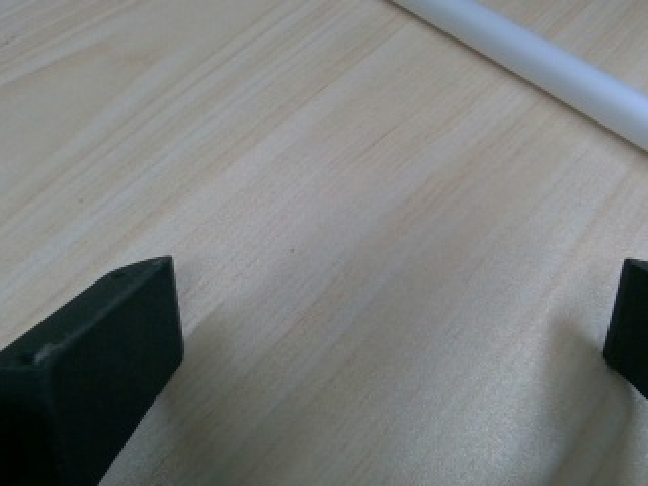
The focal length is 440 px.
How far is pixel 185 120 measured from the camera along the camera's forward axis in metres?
0.13

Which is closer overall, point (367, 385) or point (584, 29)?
point (367, 385)

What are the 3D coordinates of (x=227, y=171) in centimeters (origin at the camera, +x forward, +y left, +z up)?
(12.0, 2.6, 1.9)

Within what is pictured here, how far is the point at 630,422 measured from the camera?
0.09 metres

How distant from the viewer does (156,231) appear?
11.3 cm

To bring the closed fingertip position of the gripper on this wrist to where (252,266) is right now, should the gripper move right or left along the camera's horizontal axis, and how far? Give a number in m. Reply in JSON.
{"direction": "left", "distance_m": 0.035}

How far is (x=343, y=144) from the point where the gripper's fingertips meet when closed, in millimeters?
38

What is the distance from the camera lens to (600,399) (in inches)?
3.46

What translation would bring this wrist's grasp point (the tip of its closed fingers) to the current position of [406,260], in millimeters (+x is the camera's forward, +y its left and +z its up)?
(-6, -2, 2)

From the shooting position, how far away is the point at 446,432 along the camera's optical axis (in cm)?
8.7

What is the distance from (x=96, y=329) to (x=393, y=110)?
0.10 meters

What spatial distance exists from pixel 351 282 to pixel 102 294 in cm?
5.3

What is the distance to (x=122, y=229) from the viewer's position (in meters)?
0.11

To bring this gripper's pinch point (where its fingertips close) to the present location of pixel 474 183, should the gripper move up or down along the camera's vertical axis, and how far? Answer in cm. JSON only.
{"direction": "up", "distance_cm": 2.2}

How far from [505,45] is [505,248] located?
0.07 meters

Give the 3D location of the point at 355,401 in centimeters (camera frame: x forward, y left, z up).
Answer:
(9.1, -0.7, -3.3)

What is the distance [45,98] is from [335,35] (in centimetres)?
9.0

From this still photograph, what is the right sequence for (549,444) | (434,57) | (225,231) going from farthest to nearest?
(434,57) > (225,231) > (549,444)

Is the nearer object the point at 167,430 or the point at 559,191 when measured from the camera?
the point at 167,430

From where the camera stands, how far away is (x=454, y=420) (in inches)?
3.48

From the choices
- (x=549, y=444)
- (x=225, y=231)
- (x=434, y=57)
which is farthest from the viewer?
(x=434, y=57)

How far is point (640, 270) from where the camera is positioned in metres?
0.07

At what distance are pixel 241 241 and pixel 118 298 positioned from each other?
45mm

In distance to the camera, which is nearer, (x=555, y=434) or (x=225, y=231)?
(x=555, y=434)

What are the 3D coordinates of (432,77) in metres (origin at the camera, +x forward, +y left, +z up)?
(0.132, -0.033, 0.051)

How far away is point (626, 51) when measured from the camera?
0.13m

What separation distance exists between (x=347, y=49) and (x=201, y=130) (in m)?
0.05
